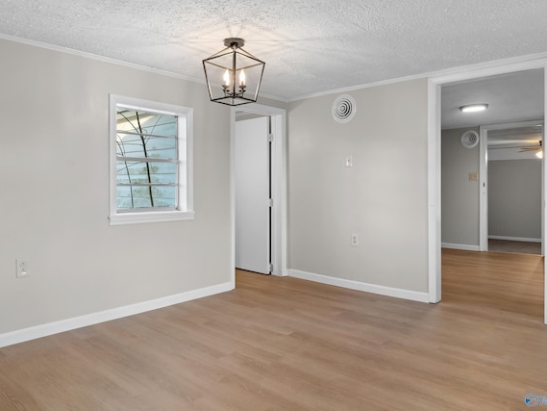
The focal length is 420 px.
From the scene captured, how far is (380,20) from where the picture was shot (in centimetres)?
285

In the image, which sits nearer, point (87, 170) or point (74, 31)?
point (74, 31)

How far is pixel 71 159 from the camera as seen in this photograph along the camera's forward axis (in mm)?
3406

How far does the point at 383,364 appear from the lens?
275 cm

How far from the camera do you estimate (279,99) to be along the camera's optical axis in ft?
17.3

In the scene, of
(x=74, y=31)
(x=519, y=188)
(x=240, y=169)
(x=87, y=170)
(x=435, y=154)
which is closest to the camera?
(x=74, y=31)

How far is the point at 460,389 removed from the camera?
7.90 feet

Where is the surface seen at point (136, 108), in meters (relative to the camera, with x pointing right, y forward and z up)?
(-1.25, 3.88, 0.89)

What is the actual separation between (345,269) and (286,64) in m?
2.35

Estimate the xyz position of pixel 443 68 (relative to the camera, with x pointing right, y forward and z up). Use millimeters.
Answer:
(1600, 4032, 1285)

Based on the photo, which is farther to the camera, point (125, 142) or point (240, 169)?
point (240, 169)

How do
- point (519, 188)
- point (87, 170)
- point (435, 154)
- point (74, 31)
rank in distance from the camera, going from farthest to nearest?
1. point (519, 188)
2. point (435, 154)
3. point (87, 170)
4. point (74, 31)

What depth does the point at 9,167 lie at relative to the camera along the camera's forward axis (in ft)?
10.1

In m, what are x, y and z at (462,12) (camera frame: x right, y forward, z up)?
(1.20, 2.72, 1.22)

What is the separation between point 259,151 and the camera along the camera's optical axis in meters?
5.59

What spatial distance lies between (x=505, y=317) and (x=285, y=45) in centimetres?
299

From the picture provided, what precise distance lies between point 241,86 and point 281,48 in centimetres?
72

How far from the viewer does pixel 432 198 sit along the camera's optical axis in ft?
13.8

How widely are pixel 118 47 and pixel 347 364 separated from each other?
9.48 feet

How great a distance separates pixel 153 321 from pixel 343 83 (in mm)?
3072

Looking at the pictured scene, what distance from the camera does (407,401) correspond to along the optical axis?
89.1 inches

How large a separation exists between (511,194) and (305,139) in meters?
7.13

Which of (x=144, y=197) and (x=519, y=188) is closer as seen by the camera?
(x=144, y=197)
